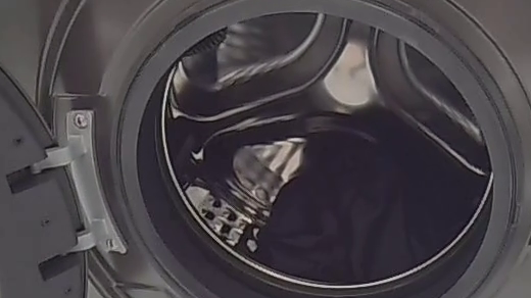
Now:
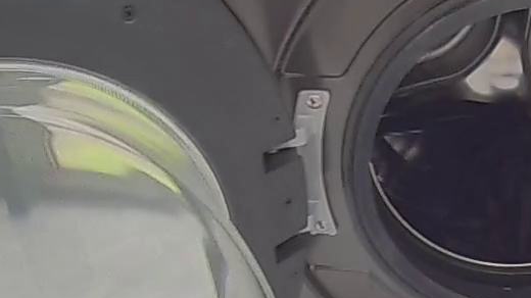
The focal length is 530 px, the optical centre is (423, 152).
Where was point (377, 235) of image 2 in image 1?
[164, 253]
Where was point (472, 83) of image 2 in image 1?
[331, 91]
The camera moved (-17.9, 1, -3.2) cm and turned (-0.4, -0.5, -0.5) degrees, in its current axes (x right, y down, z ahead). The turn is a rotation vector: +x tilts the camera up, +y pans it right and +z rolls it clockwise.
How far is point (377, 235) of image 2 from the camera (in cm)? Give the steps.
Same point in image 1: (164, 253)
Lens distortion: too large to triangulate
Depth ≈ 45.8 cm
